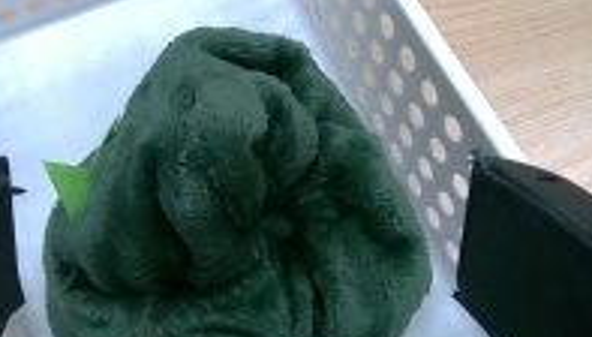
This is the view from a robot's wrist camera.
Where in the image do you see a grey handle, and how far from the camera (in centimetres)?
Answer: I'd need a view that shows the grey handle, and this one doesn't.
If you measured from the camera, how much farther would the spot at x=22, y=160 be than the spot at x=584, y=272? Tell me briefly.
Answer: by 18.0 centimeters
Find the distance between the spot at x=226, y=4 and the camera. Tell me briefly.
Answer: Around 29.9 centimeters.
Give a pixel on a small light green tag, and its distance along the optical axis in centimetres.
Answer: x=67, y=185, 18.6 centimeters
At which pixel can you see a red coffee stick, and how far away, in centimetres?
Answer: There isn't a red coffee stick in this view.
